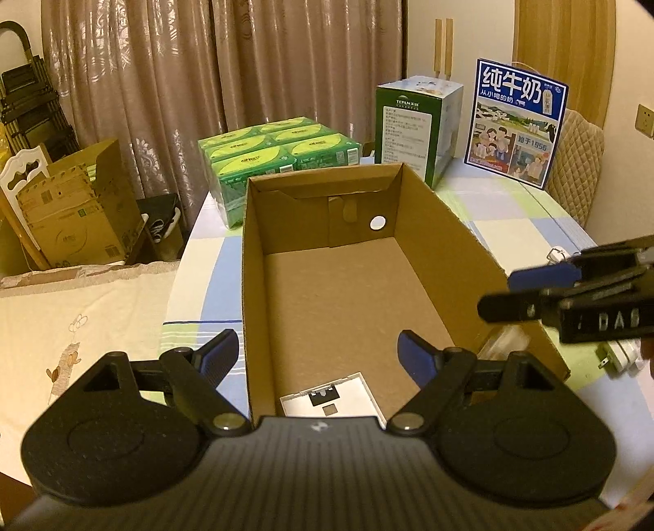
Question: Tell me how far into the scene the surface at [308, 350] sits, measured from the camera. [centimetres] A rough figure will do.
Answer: 33

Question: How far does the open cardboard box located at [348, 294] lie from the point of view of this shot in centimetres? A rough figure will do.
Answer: 39

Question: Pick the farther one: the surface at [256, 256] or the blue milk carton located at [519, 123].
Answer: blue milk carton located at [519, 123]

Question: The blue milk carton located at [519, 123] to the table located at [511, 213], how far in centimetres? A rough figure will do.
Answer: 24

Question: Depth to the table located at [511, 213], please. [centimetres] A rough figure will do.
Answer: 52

